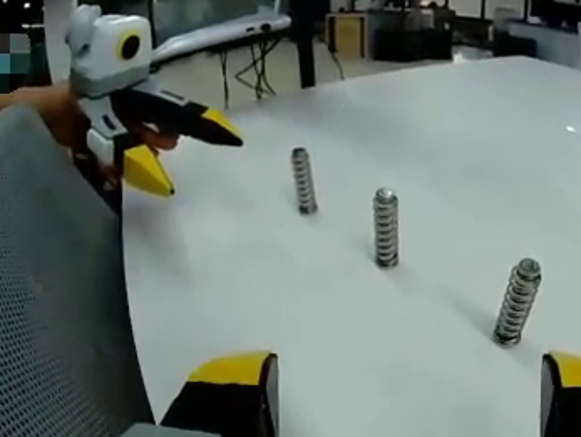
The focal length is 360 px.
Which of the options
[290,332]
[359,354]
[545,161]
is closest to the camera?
[359,354]

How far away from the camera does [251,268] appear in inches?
10.57

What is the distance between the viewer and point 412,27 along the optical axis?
14.079 ft

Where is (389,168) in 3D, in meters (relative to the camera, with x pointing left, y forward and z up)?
(-0.104, 0.365, 0.054)

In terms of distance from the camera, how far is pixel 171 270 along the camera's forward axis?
28.4 centimetres

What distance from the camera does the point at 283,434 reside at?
0.509 feet

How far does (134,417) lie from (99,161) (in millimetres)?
189

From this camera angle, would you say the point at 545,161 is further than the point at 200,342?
Yes

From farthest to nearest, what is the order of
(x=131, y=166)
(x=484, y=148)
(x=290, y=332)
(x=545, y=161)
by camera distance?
(x=484, y=148) → (x=545, y=161) → (x=131, y=166) → (x=290, y=332)

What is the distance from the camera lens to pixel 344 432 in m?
0.15

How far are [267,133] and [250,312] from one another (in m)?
0.35

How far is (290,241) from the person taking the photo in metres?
0.29

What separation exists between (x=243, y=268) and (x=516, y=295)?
192 mm

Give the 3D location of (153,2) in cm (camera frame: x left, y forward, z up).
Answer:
(247.6, 466.5, 328.9)

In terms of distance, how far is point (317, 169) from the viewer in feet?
1.28

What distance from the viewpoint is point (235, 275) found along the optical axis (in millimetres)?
265

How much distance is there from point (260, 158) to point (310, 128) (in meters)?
0.11

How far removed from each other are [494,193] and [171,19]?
580.2 centimetres

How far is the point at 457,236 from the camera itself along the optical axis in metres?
0.25

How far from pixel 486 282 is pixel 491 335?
4.6 cm

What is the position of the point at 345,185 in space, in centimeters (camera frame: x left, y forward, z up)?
(-5.5, 34.9, 3.3)

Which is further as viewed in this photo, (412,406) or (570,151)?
(570,151)

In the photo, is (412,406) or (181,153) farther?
(181,153)
